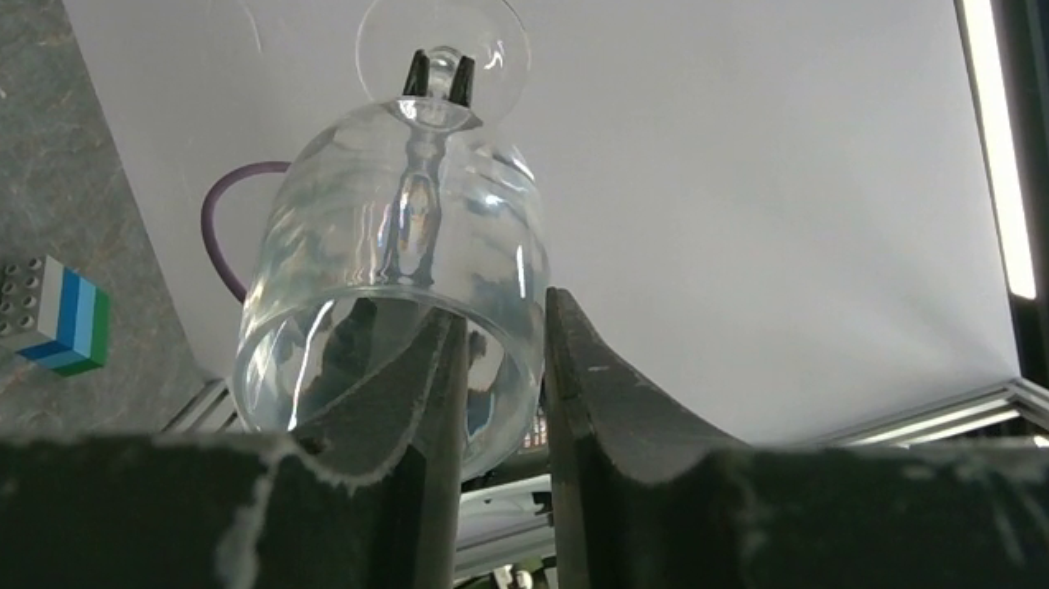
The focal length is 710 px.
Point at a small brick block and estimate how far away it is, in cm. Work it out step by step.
Position in the image: (50, 324)
Edge pixels: (46, 367), (63, 267)
Size in the image = sqrt((63 - 46)**2 + (367 - 267)**2) = 101 px
True size ~ 7.5 cm
Depth = focal length * true size / size in the image = 710 * 7.5 / 101 = 52.7 cm
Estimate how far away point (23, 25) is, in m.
0.63
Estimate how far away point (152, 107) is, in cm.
75.8
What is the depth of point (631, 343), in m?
0.84
